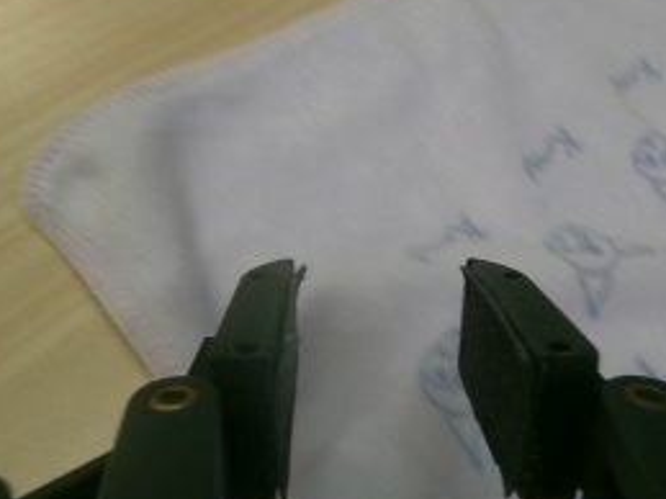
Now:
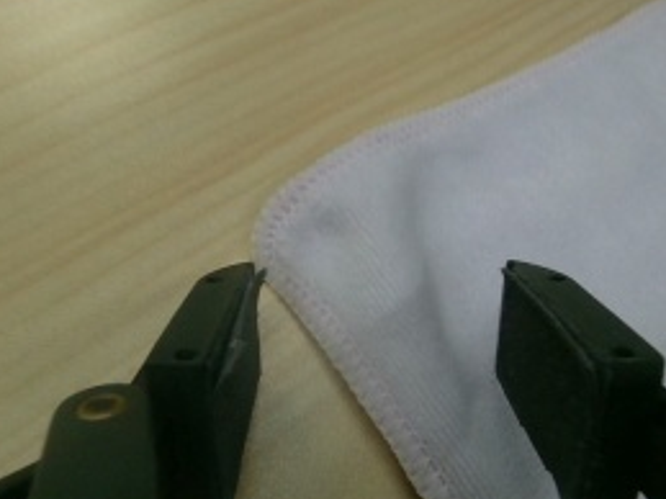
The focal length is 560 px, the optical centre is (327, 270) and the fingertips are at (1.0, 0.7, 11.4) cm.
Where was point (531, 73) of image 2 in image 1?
[303, 23]
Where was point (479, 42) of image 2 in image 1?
out of view
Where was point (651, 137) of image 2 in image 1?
[410, 75]
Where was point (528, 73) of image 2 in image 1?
[301, 23]
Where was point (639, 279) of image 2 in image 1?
[388, 198]
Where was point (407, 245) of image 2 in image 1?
[161, 183]
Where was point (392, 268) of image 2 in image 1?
[149, 205]
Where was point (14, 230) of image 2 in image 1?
out of view
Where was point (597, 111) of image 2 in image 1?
[362, 55]
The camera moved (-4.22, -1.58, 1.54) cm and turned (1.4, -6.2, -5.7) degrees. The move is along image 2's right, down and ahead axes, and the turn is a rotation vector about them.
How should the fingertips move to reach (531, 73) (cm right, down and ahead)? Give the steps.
Match in image 1: (303, 23)
Lens distortion: small
With the camera's turn undone = (303, 23) rotated by (-1.4, 6.2, 5.7) degrees = (387, 40)
Disparity in x = 387 - 531 = -144 px
Pixels from centre = 387 - 327 = 60 px
Depth = (focal length * move right - pixels from centre * move ahead) / disparity = (560 * (-4.22) - 60 * 1.54) / (-144) = (-2363.2 - 92.4) / (-144) = -2455.6 / (-144) = 17.1 cm
Right of the camera = (x - centre x) * depth / focal length = (531 - 327) * 17.1 / 560 = 6.2 cm
Down from the camera = (y - centre y) * depth / focal length = (73 - 270) * 17.1 / 560 = -6.0 cm
From the fingertips = (right, down, depth) - fingertips = (6.2, -6.0, 17.1) - (1.0, 0.7, 11.4) = (5.2, -6.7, 5.7) cm
Would closing now pinch that exact spot? no
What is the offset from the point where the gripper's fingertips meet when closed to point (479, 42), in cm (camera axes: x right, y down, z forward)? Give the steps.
Match in image 1: out of view, so can't triangulate
Depth: about 16.8 cm
Right of the camera = (x - centre x) * depth / focal length = (479 - 327) * 16.8 / 560 = 4.6 cm
Down from the camera = (y - centre y) * depth / focal length = (42 - 270) * 16.8 / 560 = -6.8 cm
From the fingertips = (right, down, depth) - fingertips = (4.6, -6.8, 16.8) - (1.0, 0.7, 11.4) = (3.6, -7.5, 5.4) cm
Would closing now pinch that exact spot? no
